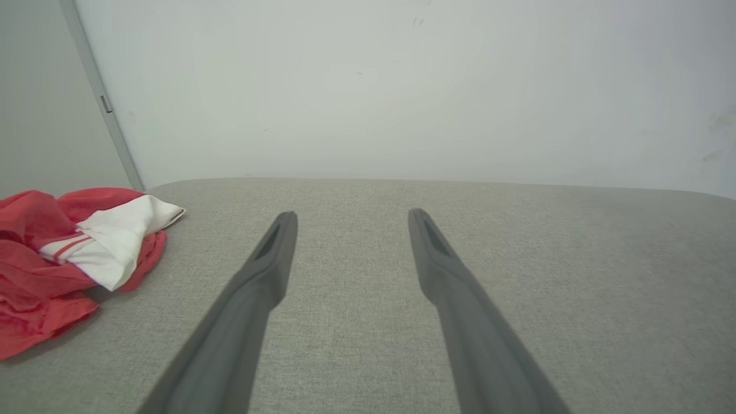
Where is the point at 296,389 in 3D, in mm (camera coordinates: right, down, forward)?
(-47, 129, 187)

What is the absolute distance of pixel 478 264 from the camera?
287mm

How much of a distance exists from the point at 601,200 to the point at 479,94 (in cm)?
29.9

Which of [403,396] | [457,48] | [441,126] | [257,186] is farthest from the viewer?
[441,126]

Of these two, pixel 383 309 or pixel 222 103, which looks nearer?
pixel 383 309

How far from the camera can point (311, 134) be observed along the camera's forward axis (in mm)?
627

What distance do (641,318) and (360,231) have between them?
0.275m

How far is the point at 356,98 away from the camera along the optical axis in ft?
1.931

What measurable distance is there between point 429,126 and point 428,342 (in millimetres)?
486

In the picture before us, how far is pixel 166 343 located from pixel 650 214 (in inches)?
23.84

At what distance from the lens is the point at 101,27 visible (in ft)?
1.731

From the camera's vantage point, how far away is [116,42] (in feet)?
1.774

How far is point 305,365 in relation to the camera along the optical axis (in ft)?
0.658

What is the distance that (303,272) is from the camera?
275 millimetres

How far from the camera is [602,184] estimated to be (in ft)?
2.184

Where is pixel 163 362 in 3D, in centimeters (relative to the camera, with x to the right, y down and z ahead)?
(-14.9, 12.1, 20.0)

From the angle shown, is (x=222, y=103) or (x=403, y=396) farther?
(x=222, y=103)

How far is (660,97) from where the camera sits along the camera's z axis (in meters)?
0.573

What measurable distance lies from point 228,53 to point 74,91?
0.304 meters

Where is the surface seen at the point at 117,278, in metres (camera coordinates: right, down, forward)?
(-0.211, 0.068, 0.231)

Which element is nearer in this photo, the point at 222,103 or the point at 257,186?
the point at 257,186

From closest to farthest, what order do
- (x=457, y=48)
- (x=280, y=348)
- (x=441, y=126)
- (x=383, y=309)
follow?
(x=280, y=348)
(x=383, y=309)
(x=457, y=48)
(x=441, y=126)

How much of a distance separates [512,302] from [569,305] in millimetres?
52
